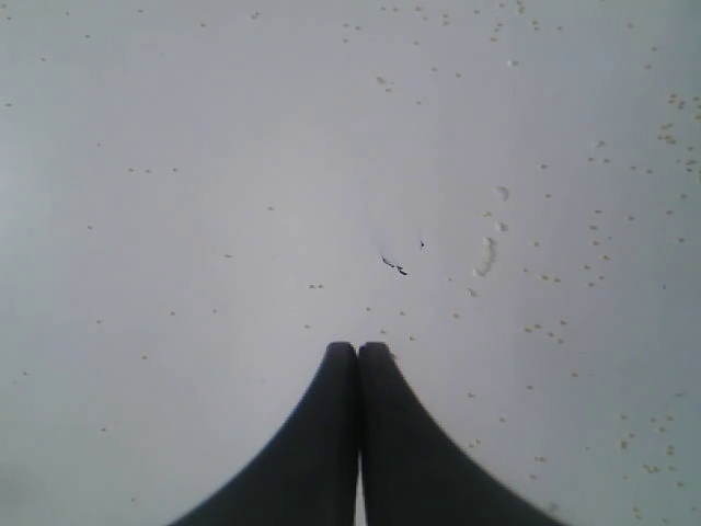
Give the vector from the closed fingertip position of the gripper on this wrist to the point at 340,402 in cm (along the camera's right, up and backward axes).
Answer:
(-0.3, 0.5, 3.1)

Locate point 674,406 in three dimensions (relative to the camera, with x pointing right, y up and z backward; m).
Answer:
(0.137, -0.071, -0.230)

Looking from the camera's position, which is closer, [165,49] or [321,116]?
[321,116]

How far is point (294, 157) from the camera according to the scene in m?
0.27

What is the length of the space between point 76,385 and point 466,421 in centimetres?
20.5

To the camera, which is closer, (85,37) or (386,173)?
(386,173)

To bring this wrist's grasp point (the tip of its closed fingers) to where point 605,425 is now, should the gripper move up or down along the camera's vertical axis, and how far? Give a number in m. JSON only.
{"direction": "down", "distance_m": 0.049}

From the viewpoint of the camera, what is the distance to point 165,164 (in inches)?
11.24

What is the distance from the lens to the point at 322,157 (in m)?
0.27

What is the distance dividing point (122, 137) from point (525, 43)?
0.688 ft

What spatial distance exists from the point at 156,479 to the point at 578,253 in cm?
23.7

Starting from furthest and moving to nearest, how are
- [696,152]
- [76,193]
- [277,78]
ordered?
1. [76,193]
2. [277,78]
3. [696,152]

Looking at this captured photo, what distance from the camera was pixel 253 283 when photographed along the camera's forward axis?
272 mm

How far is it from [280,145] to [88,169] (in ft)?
0.36

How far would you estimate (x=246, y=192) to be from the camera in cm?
27.5

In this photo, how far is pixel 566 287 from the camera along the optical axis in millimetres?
240

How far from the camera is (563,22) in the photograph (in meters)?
0.24

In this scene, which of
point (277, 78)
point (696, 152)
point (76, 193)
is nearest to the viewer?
point (696, 152)

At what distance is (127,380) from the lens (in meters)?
0.29

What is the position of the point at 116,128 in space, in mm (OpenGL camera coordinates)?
(-125, 59, -293)

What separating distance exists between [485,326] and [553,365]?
0.109 ft

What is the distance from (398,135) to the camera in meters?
0.26

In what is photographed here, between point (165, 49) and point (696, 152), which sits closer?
point (696, 152)

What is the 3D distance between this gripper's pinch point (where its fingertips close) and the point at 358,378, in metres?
0.02

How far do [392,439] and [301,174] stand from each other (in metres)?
0.20

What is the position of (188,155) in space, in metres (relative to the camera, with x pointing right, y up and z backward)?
(-0.083, 0.044, -0.283)

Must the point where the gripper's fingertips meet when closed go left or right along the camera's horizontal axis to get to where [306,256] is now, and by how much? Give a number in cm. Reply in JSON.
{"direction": "left", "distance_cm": 2.3}
